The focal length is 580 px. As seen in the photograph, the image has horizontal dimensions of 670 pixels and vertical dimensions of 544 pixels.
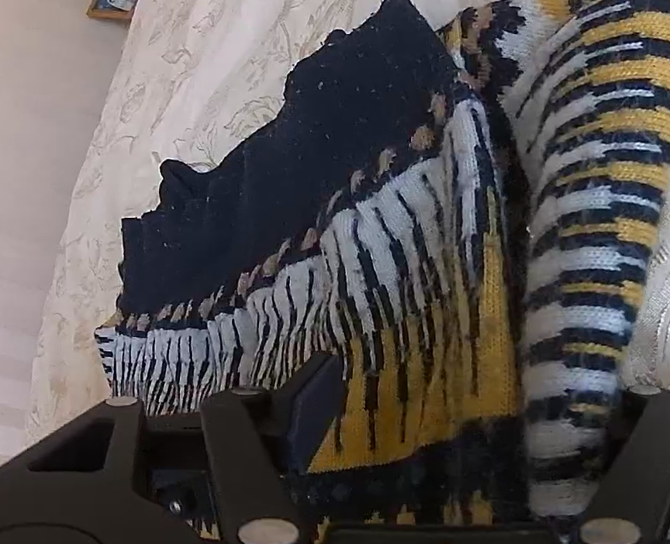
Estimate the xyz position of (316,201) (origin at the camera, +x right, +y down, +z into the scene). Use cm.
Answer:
(-0.8, -2.9, 23.7)

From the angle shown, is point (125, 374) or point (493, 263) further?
point (125, 374)

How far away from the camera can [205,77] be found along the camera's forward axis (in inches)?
17.71

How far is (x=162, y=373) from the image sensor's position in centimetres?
34.4

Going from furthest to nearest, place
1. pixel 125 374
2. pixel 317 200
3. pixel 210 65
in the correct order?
1. pixel 210 65
2. pixel 125 374
3. pixel 317 200

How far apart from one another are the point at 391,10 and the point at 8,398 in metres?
1.52

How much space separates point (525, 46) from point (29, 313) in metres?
1.58

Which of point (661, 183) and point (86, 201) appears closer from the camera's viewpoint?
point (661, 183)

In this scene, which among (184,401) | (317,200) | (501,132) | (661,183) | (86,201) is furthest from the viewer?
(86,201)

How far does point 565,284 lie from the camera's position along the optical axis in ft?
0.38

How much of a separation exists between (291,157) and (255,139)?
5.7cm

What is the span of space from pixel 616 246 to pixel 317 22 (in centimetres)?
24.4

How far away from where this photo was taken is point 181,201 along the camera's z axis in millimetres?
372

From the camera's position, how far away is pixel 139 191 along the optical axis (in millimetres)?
551

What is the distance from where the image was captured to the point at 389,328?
17.9 centimetres

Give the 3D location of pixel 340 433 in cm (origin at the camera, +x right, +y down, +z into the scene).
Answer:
(0.0, 5.2, 18.2)

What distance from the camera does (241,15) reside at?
0.42 meters

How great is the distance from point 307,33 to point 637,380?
0.869 feet

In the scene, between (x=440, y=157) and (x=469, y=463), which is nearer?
(x=469, y=463)

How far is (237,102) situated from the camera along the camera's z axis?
14.02 inches

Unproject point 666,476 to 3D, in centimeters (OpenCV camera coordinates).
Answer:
(4.2, 2.8, 6.3)

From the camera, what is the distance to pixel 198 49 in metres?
0.52

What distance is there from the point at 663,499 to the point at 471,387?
0.281 feet
